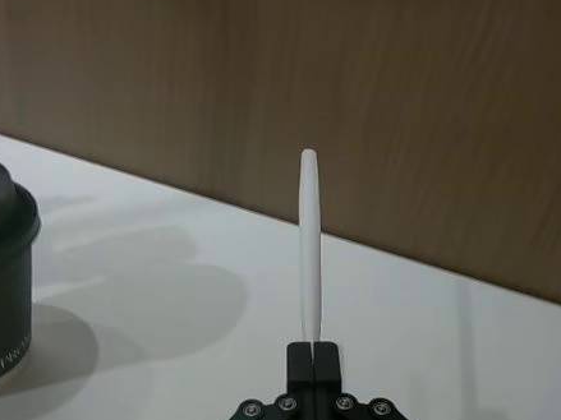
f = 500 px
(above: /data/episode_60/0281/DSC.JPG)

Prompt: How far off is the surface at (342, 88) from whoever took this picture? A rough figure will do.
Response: 38 centimetres

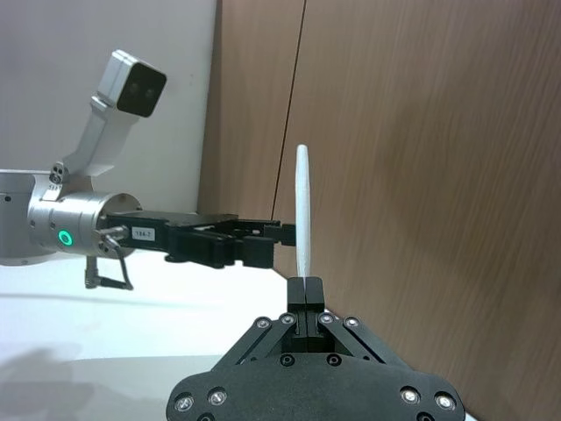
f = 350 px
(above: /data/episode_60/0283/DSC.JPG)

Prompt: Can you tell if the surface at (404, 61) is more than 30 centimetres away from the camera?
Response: yes

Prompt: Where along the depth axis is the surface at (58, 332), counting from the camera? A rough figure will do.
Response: 46 centimetres

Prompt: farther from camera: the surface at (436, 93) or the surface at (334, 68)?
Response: the surface at (334, 68)

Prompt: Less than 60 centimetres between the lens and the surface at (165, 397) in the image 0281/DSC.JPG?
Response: yes

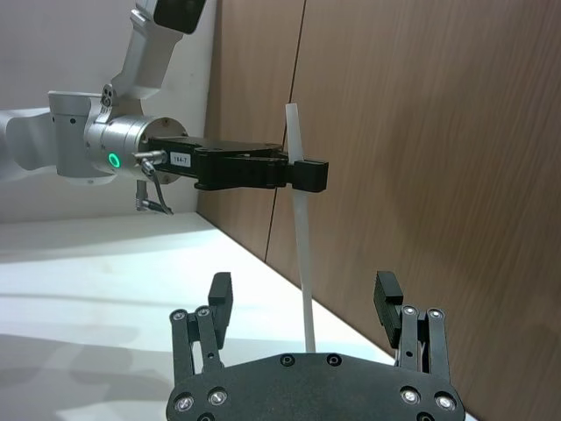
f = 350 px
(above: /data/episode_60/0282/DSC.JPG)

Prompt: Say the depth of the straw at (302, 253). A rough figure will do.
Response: 24 centimetres

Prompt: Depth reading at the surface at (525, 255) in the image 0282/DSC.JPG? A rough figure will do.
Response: 37 centimetres

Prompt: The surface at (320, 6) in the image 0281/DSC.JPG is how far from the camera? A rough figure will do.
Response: 36 centimetres

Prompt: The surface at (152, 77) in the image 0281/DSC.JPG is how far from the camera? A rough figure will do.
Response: 43 centimetres

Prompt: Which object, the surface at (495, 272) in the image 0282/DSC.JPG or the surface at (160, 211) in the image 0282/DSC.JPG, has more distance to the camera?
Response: the surface at (495, 272) in the image 0282/DSC.JPG

